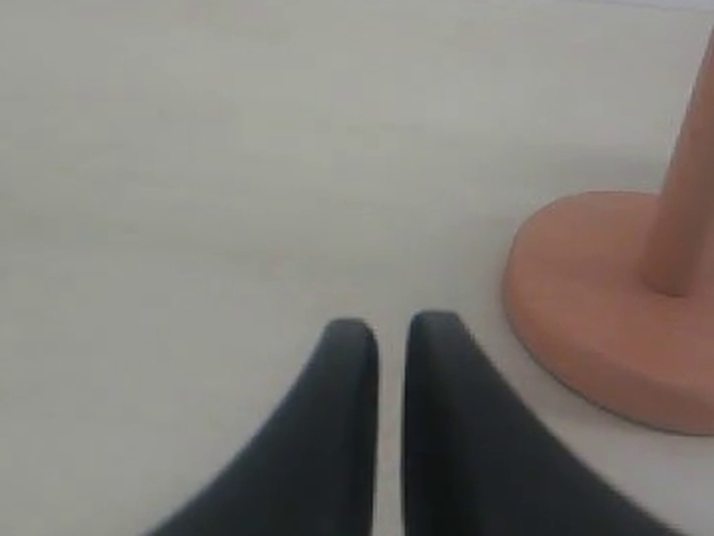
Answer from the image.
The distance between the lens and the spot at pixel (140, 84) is 53.4 cm.
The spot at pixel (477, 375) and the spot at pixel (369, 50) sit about 51.1 cm from each other.
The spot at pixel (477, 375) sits 10.0 cm from the camera.
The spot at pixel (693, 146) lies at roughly 34.9 cm from the camera.
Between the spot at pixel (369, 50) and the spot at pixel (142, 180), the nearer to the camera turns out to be the spot at pixel (142, 180).
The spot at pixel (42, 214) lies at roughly 43.7 cm from the camera.
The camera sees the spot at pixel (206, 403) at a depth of 35.8 cm.
